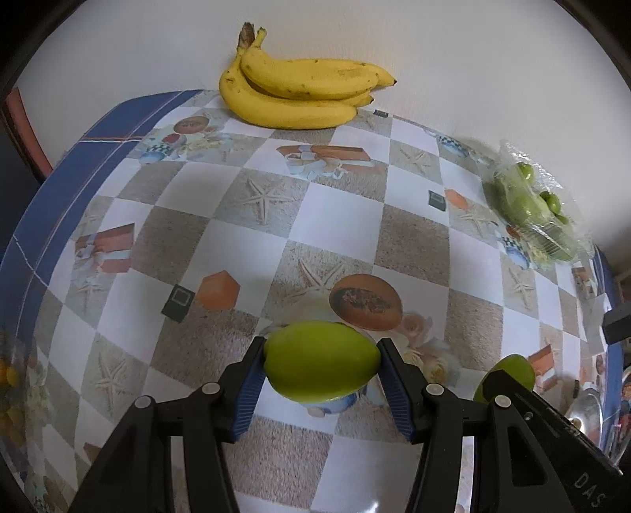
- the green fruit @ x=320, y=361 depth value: 91 mm
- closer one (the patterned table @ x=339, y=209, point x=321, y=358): point x=321, y=358
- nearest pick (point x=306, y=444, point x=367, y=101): point x=306, y=444
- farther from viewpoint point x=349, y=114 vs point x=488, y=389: point x=349, y=114
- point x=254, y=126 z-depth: 233 mm
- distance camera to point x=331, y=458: 121 mm
